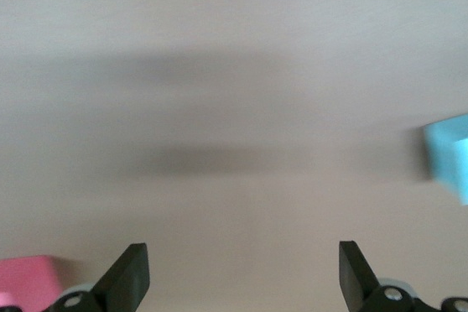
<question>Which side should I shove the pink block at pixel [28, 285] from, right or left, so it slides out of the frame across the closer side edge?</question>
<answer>Right.</answer>
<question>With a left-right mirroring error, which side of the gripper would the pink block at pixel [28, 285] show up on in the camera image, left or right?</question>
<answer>Right.</answer>
